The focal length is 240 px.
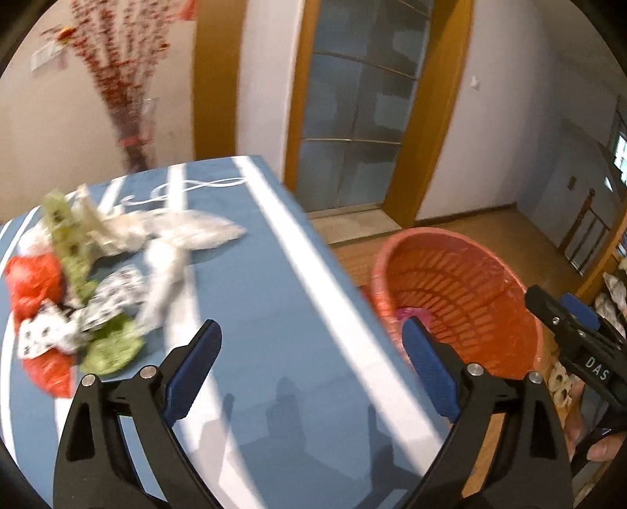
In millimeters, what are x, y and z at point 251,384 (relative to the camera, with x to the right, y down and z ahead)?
(-43, 92, 149)

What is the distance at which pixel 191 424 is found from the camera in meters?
0.117

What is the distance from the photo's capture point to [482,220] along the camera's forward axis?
2157 mm

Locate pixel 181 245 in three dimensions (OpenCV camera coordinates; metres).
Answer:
(-0.130, -0.009, 0.213)

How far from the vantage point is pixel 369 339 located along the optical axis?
19.0 centimetres

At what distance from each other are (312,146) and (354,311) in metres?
1.261

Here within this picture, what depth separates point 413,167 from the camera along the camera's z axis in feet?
4.847

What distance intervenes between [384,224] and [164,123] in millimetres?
1533

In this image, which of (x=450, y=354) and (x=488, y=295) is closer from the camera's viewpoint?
(x=450, y=354)

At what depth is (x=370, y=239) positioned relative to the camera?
159.6 cm

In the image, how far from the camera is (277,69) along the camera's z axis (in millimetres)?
674

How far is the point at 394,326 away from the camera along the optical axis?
212 millimetres

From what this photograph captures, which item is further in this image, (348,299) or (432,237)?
(432,237)

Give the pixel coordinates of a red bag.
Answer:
[35,278]

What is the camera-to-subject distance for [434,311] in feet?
1.426

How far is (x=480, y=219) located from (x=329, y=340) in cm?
272.2

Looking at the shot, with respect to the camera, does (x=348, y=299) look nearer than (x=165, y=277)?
No

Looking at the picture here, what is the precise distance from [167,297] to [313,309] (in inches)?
5.29

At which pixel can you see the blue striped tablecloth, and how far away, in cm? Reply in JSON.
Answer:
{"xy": [274, 313], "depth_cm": 19.8}
